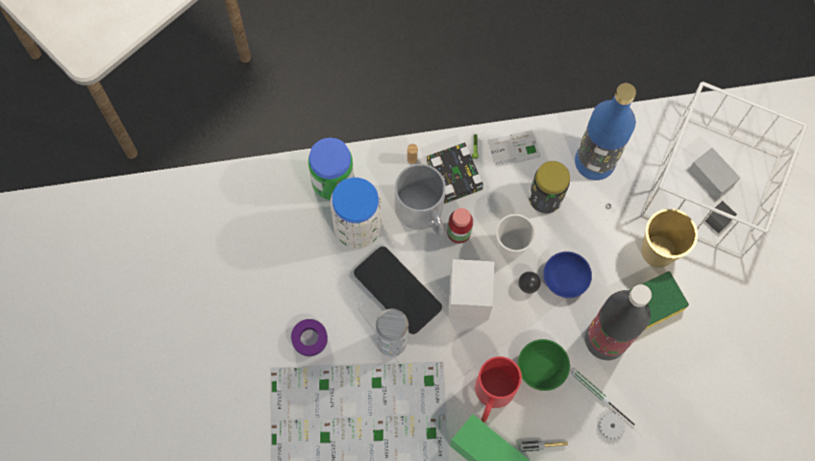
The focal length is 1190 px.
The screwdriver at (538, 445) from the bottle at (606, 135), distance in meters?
0.53 meters
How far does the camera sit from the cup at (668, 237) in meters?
2.11 meters
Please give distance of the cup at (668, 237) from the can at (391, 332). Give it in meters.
0.55 meters
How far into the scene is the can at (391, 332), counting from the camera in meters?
1.92 meters
